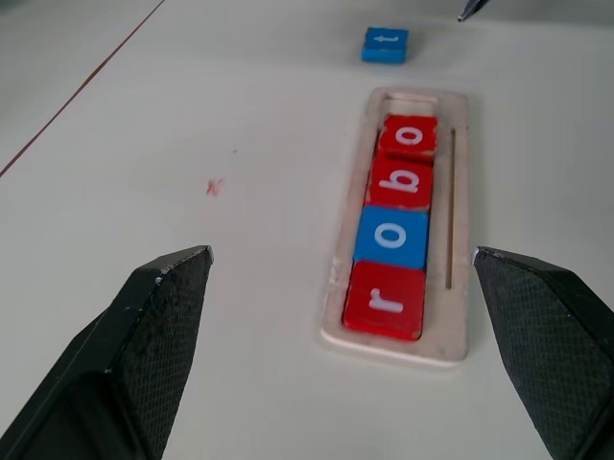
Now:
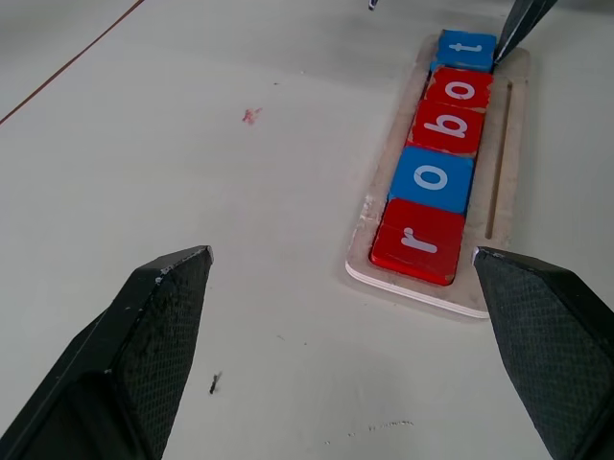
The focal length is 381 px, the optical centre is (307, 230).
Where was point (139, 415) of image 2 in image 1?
on the gripper
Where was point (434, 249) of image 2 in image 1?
[400, 307]
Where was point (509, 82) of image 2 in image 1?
[452, 129]
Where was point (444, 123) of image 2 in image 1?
[398, 178]
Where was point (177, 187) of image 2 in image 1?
hidden
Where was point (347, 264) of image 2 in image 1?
[322, 330]
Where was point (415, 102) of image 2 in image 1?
[369, 158]
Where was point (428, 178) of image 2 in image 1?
[388, 236]
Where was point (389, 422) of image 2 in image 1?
out of view
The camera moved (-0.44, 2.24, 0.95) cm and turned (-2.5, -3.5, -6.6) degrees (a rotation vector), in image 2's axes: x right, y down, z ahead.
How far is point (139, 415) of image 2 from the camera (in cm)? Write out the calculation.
Same point in image 1: it moves with the camera, so can't triangulate
Depth by eye: about 6.1 cm
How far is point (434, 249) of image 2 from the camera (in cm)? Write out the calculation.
Same point in image 1: (400, 307)
Lens distortion: small
With the camera's turn undone = (400, 307) rotated by (2.5, 3.5, 6.6) degrees = (415, 303)
Shift in y = 303 - 249 = 54 px
Pixels from centre = 303 - 230 = 73 px
Depth = (focal length * move down - pixels from centre * move ahead) / shift = (381 * 2.24 - 73 * 0.95) / 54 = (853.44 - 69.35) / 54 = 784.09 / 54 = 14.5 cm
